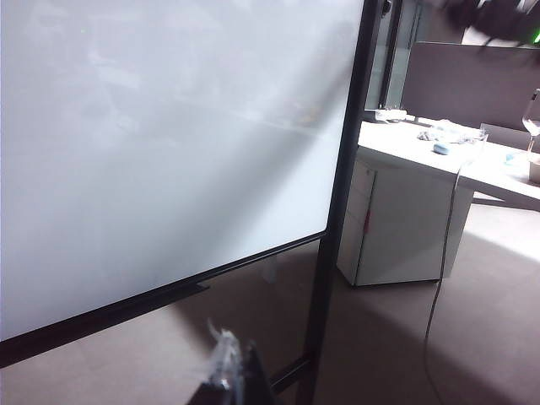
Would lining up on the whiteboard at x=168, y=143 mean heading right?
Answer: no
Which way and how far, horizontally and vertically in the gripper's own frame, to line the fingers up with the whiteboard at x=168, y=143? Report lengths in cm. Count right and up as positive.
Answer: -12.7, -8.4
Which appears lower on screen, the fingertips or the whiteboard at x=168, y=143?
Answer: the fingertips
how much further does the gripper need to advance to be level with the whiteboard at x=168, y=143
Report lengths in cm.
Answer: 38.0
